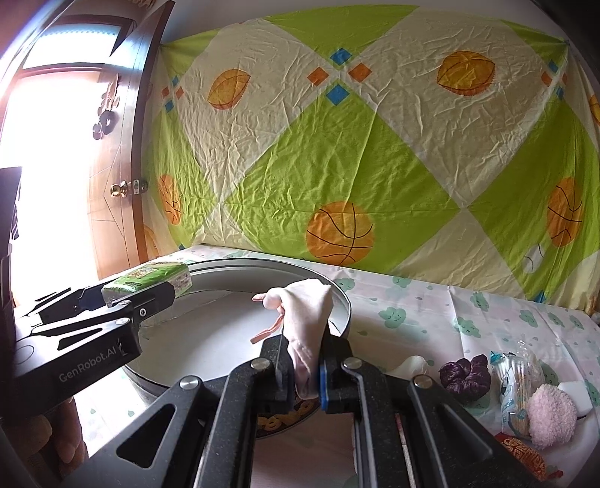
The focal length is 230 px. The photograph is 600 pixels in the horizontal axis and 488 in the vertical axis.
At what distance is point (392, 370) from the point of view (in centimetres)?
21.8

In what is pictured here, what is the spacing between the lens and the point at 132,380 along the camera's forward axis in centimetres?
12.6

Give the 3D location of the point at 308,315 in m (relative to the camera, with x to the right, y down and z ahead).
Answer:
(0.003, 0.026, 0.103)

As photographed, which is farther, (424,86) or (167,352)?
(424,86)

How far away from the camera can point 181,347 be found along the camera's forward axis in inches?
9.16

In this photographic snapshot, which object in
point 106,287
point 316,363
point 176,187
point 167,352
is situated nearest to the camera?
point 316,363

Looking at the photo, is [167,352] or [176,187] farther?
[176,187]

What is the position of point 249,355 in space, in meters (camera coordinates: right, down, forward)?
(-0.059, 0.107, 0.236)

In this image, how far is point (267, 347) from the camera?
9.1cm

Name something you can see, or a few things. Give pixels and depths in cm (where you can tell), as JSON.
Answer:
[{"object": "pink fluffy puff", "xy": [549, 415]}, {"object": "pale pink cloth pouch", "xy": [306, 327], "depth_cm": 9.7}, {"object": "purple scrunchie", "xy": [465, 375], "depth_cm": 16.8}, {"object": "white sponge", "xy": [574, 389]}, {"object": "patterned tablecloth", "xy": [431, 323], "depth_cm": 30.0}]

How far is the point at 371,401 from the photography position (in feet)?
0.184

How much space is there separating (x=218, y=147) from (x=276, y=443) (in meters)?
0.605

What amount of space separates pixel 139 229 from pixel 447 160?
0.955 metres

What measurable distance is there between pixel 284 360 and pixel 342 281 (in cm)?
38.0

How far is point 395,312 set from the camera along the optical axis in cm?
33.6

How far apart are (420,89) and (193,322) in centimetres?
55.2

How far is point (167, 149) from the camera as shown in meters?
0.590

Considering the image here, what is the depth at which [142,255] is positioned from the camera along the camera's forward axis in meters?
0.733
